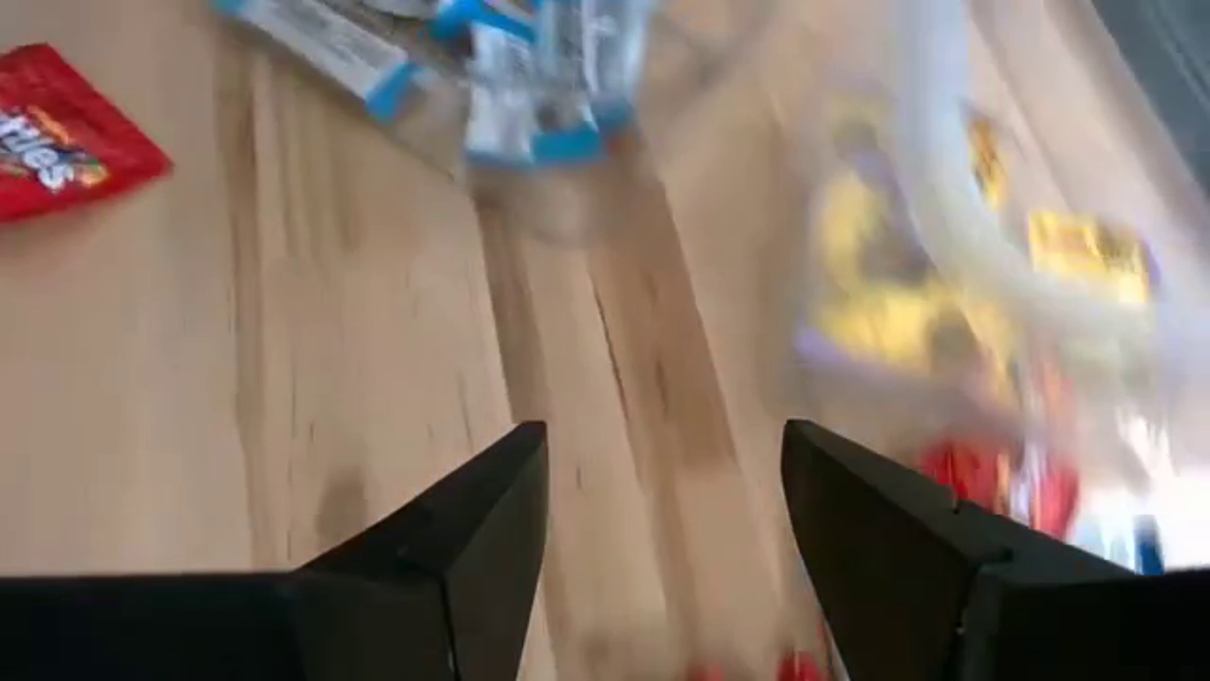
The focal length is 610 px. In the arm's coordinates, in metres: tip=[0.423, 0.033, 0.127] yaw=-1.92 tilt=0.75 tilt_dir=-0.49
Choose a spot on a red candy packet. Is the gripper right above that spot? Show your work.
Red candy packet: at (78, 154)
Going straight down, the gripper lands at: (598, 520)
Error right in the picture ≈ -0.209 m
Error up in the picture ≈ 0.132 m
Picture right, in the arm's axes = (cos(yaw), sin(yaw)) = (cos(-1.92), sin(-1.92)) = (-0.342, -0.940)
Picture up, in the arm's axes = (-sin(yaw), cos(yaw)) = (0.940, -0.342)
Move = error right · picture right + error up · picture up = -0.209 · (-0.342, -0.940) + 0.132 · (0.940, -0.342) = (0.196, 0.151) m
Goal = tip + move = (0.423, 0.033) + (0.196, 0.151) = (0.619, 0.184) m
Distance to move = √(0.196² + 0.151²) = 0.247 m
Lined up (within 0.02 m)? 0.247 ≥ 0.02, so no
